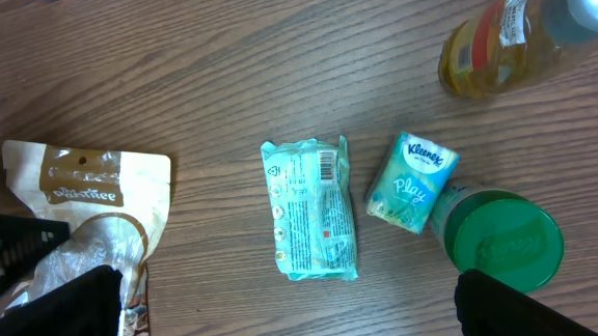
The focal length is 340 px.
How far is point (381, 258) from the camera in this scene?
314mm

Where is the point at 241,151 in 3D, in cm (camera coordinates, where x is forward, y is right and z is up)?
(32.2, -5.5, 1.5)

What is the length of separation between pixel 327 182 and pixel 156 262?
0.676 feet

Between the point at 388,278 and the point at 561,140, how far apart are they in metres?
0.187

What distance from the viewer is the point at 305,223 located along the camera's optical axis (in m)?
0.294

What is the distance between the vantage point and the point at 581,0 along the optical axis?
0.125 metres

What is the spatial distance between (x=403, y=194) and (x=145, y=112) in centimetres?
25.6

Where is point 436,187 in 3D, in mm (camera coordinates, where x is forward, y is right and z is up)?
(270, 110, -15)

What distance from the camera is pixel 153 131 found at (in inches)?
13.10

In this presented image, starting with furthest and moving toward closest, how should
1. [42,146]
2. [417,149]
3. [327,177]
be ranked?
1. [42,146]
2. [327,177]
3. [417,149]

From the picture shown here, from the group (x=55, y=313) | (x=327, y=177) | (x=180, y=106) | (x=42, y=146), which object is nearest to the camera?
(x=55, y=313)

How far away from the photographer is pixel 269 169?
0.980 ft

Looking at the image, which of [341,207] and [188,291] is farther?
[188,291]

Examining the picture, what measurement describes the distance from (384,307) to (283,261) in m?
0.108

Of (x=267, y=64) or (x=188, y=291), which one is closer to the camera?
(x=267, y=64)

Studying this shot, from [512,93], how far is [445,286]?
17.8cm

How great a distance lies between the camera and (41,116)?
351 millimetres

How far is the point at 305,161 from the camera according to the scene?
0.293 m

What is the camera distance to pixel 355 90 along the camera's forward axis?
11.69 inches

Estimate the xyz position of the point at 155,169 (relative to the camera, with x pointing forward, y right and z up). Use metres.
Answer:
(0.335, -0.144, -0.002)

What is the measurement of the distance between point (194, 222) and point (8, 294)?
24.7 centimetres

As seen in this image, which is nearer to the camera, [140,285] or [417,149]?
[417,149]

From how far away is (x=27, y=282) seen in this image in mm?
360
